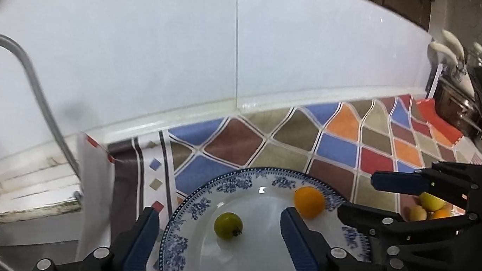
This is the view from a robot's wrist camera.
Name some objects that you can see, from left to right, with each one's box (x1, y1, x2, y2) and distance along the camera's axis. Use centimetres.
- yellow fruit: [214, 213, 243, 240], 19.9 cm
- orange fruit: [294, 186, 326, 219], 21.2 cm

